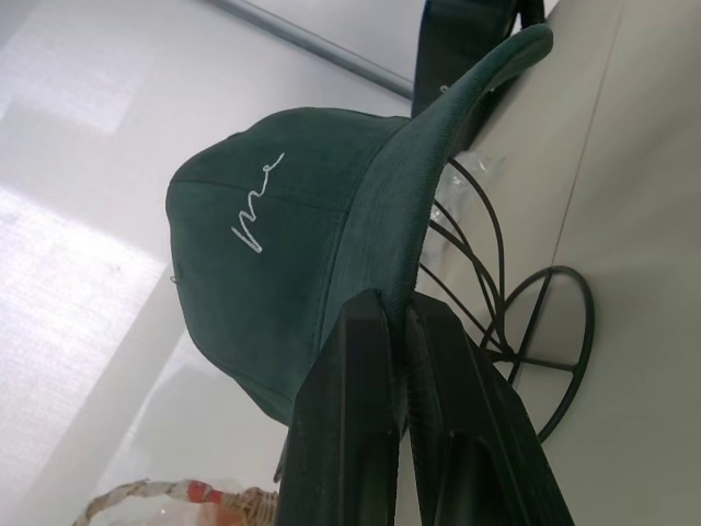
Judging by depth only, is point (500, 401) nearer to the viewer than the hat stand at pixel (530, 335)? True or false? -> true
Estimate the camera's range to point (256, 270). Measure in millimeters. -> 184 mm or so.
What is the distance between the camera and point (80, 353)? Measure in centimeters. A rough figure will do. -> Somewhere near 63 cm.
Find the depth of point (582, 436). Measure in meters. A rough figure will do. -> About 0.19 m.
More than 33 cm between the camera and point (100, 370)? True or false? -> true
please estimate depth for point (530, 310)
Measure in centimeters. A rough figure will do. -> Estimated at 29 cm.
